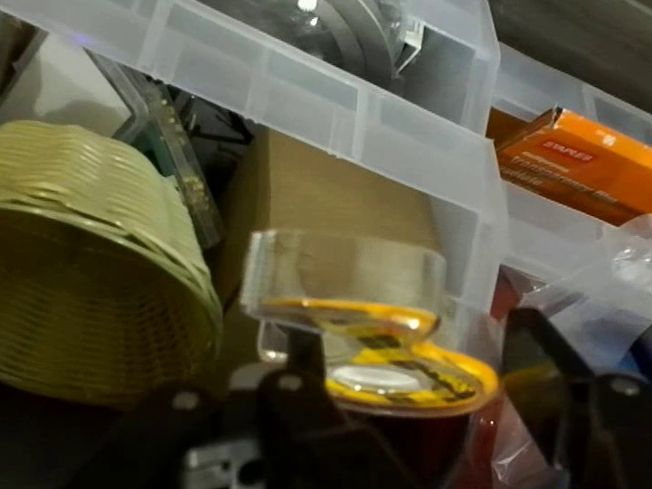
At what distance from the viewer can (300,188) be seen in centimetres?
33.0

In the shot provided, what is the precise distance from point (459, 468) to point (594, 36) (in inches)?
12.00

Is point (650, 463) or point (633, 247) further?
point (633, 247)

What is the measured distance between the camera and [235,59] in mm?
305

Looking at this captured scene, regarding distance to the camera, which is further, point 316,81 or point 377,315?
point 316,81

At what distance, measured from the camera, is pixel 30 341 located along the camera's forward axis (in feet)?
1.32

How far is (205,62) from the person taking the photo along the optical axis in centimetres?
29.5

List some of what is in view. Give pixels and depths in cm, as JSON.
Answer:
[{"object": "flat orange package", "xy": [641, 180], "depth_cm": 46.1}, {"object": "pale yellow wicker basket", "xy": [35, 258], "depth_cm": 38.2}, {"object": "yellow-and-black label", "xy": [406, 379], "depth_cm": 16.3}]

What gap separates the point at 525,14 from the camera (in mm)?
458

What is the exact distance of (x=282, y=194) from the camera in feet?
1.05

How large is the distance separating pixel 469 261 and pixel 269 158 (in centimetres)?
11.3

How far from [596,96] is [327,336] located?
0.40 m

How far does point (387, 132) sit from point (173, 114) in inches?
4.42

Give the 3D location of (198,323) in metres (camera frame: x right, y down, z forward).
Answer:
(-0.060, 0.037, 0.308)

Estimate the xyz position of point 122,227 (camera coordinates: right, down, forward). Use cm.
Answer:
(-7.2, -0.6, 23.2)

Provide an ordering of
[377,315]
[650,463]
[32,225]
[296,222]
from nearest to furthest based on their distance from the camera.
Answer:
[650,463] < [377,315] < [296,222] < [32,225]

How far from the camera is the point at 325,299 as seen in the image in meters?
0.14

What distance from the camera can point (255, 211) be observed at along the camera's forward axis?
0.33 m
